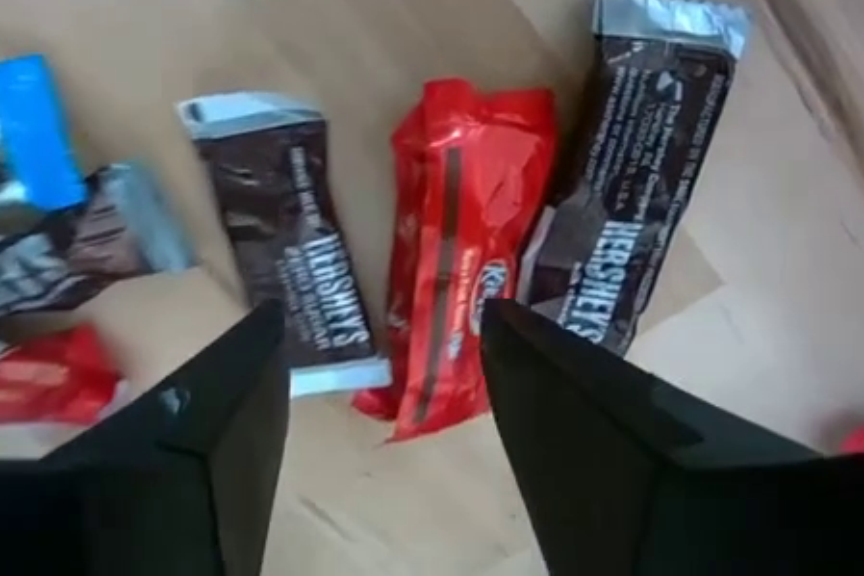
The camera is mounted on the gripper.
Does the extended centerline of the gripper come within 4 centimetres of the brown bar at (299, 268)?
yes
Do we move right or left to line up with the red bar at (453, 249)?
right
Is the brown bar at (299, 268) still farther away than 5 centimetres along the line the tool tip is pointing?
no
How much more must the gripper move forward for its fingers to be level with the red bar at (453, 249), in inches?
0.8 inches
